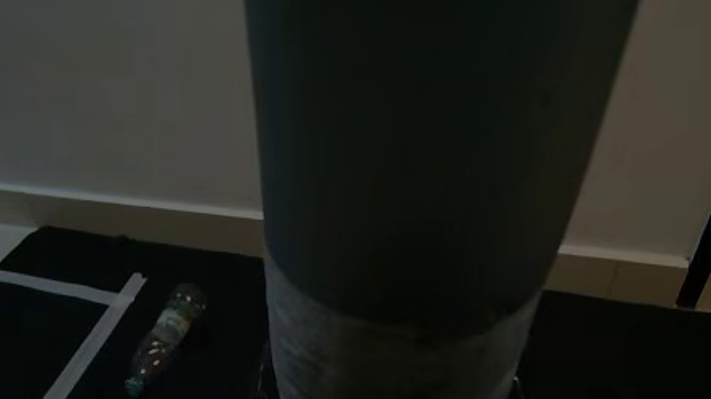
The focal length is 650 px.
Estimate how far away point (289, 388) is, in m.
0.064
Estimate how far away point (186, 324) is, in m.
0.908
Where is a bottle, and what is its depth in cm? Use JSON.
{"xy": [162, 338], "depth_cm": 89.0}
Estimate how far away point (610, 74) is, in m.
0.057
